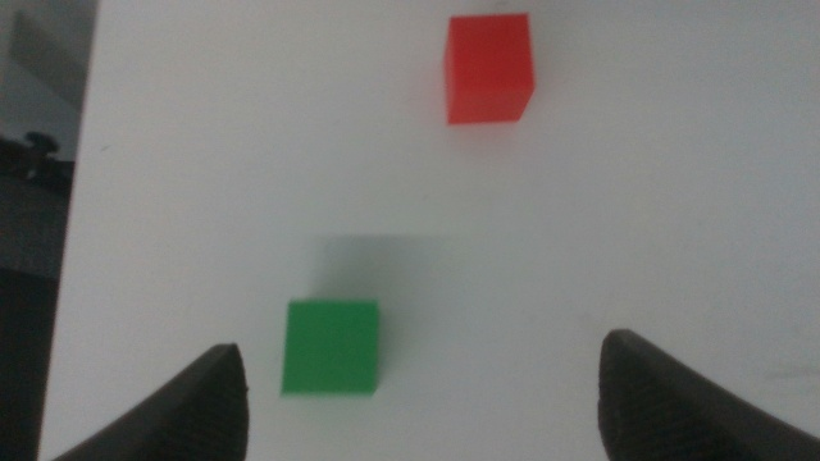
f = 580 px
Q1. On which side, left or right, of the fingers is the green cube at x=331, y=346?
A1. left

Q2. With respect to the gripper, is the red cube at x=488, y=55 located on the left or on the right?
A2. right

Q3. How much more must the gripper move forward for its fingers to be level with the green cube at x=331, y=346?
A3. 16.9 cm

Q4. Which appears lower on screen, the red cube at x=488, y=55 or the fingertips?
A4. the fingertips

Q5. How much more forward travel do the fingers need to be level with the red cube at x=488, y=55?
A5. 26.5 cm

